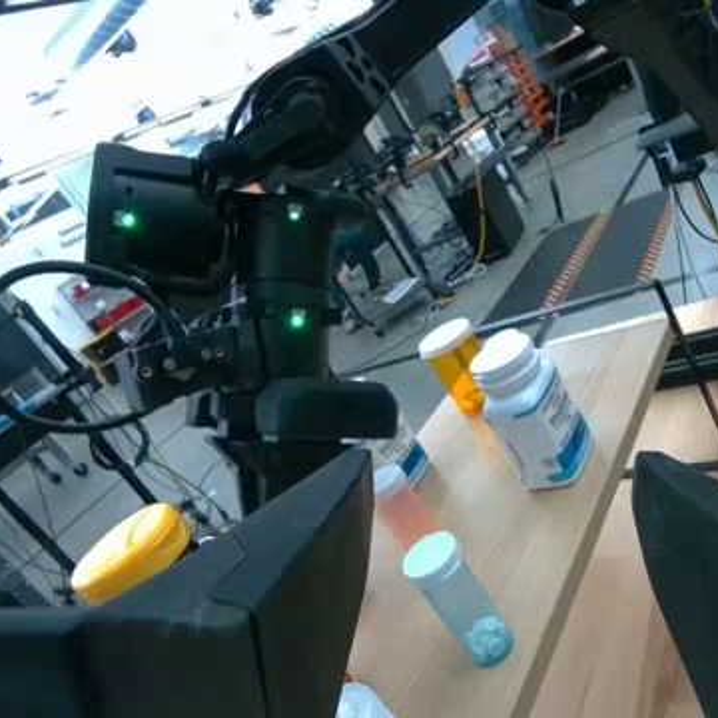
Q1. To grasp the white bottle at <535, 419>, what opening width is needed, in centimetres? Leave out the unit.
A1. 4.6

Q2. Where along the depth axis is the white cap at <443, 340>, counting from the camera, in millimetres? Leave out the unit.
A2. 492

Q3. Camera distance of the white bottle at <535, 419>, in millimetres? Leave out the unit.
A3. 352

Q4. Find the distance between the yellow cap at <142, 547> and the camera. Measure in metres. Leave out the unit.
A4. 0.249

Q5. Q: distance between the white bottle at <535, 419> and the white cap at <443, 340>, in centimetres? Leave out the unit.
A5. 15.6

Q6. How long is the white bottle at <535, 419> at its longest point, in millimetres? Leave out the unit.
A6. 94

